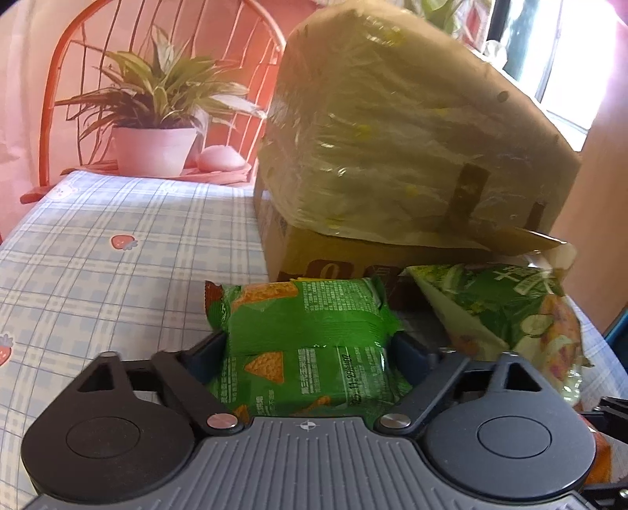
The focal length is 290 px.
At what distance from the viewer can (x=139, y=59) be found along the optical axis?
29.2 cm

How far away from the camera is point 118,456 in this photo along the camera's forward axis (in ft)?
0.138

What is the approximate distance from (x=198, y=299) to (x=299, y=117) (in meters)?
0.153

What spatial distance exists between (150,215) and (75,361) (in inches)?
7.45

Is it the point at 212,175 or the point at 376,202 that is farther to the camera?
the point at 212,175

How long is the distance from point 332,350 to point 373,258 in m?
0.102

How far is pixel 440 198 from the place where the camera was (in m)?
0.186

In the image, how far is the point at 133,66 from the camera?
293 millimetres

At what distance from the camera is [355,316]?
14.0 cm

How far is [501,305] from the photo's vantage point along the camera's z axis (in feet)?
0.533

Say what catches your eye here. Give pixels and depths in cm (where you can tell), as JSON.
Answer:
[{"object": "green corn-chip packet", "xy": [310, 314], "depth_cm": 13.8}, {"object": "red chair", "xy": [59, 79]}, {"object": "checked tablecloth", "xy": [98, 255], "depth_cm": 21.8}, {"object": "potted plant", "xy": [153, 149], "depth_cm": 39.1}]

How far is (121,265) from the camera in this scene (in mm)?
218

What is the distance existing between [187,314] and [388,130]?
0.184 m

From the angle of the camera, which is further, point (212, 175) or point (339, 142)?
point (212, 175)

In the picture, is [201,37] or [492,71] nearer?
[492,71]

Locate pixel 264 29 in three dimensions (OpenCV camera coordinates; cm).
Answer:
(-6.8, -36.9, 34.6)

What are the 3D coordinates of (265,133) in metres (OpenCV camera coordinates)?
(-0.046, -0.141, 0.293)

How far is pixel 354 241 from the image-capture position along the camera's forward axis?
7.73 inches
